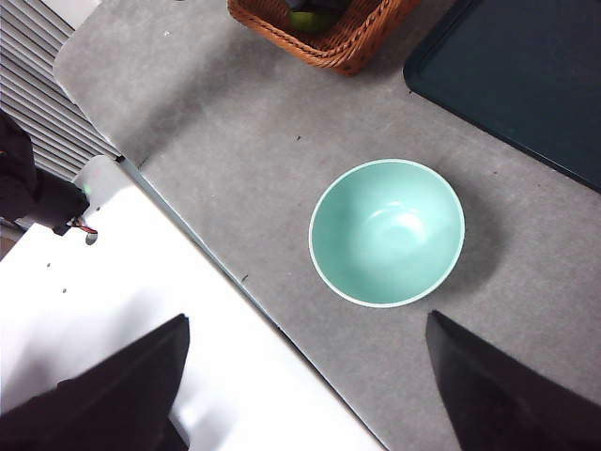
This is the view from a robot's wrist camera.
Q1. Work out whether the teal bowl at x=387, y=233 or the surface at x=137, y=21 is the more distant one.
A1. surface at x=137, y=21

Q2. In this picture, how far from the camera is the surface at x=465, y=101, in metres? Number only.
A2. 0.39

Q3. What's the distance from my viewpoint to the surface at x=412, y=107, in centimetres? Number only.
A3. 41

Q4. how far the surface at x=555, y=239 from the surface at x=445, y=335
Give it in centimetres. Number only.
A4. 27

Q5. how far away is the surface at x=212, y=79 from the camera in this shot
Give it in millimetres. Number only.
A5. 535

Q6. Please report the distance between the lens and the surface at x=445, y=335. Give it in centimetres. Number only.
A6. 11

